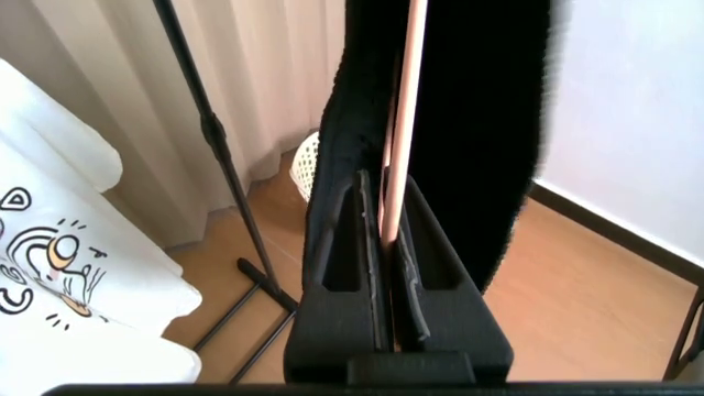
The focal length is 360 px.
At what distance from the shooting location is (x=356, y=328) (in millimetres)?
74

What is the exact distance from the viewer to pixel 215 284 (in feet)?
4.234

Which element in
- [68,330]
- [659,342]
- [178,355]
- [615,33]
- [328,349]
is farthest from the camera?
[659,342]

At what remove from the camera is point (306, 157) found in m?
1.315

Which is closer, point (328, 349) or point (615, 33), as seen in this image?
point (328, 349)

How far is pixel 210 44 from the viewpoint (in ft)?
3.213

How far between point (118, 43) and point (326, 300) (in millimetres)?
955

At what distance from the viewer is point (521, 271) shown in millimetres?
1353

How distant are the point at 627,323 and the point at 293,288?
46.51 inches

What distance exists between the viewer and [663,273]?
134.9cm

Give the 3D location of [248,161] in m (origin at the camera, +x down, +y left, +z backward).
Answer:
(-0.140, 0.394, -1.390)

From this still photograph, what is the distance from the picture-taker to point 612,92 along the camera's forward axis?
1054 millimetres

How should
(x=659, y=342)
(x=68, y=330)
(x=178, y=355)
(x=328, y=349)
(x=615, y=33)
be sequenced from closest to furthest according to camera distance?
(x=328, y=349) < (x=68, y=330) < (x=178, y=355) < (x=615, y=33) < (x=659, y=342)

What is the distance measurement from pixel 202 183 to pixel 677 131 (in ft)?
4.899

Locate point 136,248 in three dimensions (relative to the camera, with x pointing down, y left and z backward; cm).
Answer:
(9.2, 38.2, -63.9)

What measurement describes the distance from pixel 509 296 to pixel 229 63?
48.50 inches

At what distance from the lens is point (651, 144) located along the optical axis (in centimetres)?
109.1

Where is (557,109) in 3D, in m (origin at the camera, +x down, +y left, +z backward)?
(-0.295, -0.699, -1.196)

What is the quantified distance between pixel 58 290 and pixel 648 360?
1.603 meters

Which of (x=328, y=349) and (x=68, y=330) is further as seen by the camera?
(x=68, y=330)

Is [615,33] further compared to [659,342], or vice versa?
[659,342]

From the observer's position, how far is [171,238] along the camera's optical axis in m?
1.285

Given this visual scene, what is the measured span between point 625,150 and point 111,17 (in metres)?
1.475
